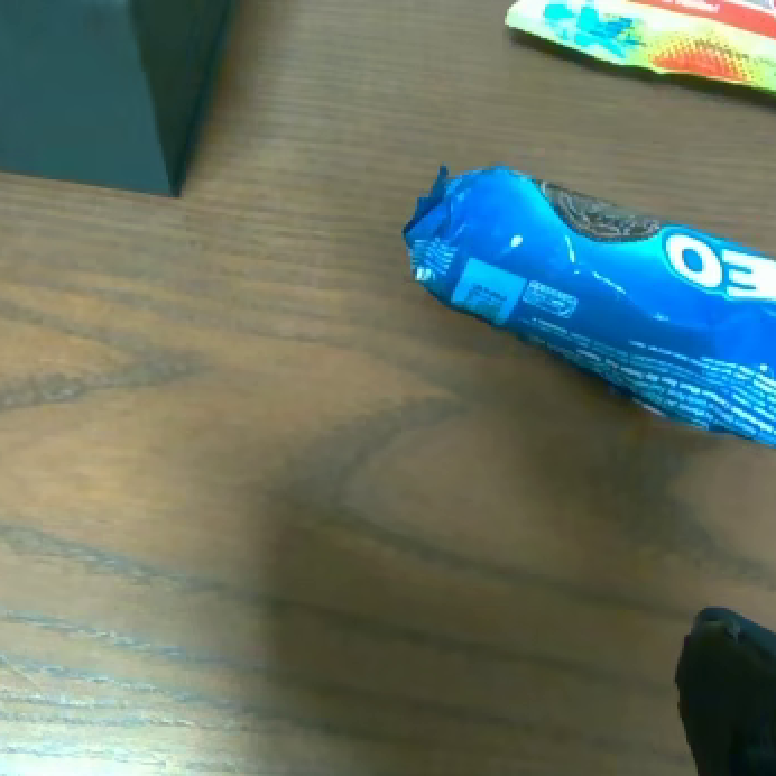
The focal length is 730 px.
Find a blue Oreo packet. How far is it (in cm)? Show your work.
Pixel: (725, 337)
Edge pixels: (705, 427), (761, 257)
Span in pixels = sqrt((761 - 705)**2 + (427 - 257)**2) = 179 px
Physical span ~ 4.9 cm
Distance from the camera = focal length * physical span / span in pixels = 730 * 4.9 / 179 = 20.0 cm
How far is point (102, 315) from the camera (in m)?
0.227
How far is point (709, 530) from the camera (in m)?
0.210
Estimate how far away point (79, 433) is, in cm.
21.2
